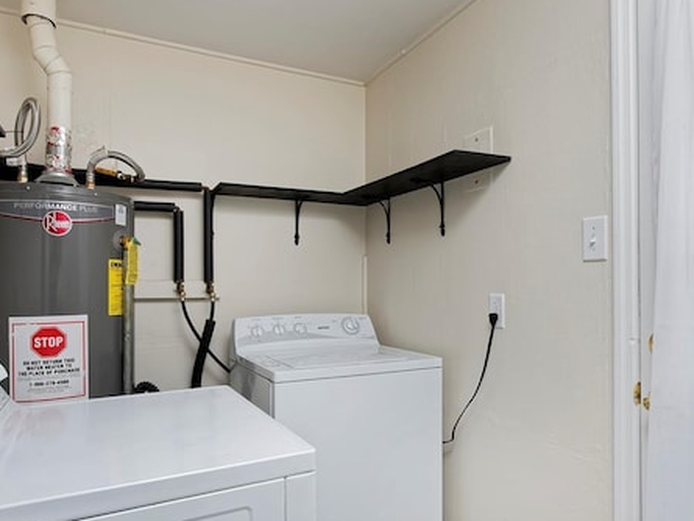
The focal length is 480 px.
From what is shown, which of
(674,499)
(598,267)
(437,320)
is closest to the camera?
(674,499)

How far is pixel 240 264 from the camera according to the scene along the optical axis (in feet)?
7.96

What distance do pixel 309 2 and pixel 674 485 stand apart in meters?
2.04

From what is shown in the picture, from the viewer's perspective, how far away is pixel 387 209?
251 centimetres

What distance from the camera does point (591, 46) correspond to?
1.45 meters

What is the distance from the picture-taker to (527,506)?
62.8 inches

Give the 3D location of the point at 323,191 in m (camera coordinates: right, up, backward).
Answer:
(-0.12, 0.36, -2.59)

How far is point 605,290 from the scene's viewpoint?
1.37 meters

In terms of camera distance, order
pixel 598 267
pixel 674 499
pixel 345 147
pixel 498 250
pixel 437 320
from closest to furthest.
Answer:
pixel 674 499 → pixel 598 267 → pixel 498 250 → pixel 437 320 → pixel 345 147

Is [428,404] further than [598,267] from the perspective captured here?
Yes

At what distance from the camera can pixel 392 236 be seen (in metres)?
2.47

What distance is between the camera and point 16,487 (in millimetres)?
838

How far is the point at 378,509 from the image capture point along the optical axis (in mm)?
1769

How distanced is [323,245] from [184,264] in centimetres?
71

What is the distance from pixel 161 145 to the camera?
2306 mm

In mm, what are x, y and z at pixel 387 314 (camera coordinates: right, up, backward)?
(212, -280, -2473)

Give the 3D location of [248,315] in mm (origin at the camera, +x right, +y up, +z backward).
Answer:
(-483, -279, -2423)

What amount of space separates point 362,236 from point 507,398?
1302 millimetres

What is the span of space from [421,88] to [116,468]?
6.45 feet

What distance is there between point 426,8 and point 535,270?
1.19m

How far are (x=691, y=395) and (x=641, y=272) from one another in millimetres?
345

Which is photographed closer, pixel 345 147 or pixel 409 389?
pixel 409 389

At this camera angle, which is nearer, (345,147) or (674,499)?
(674,499)
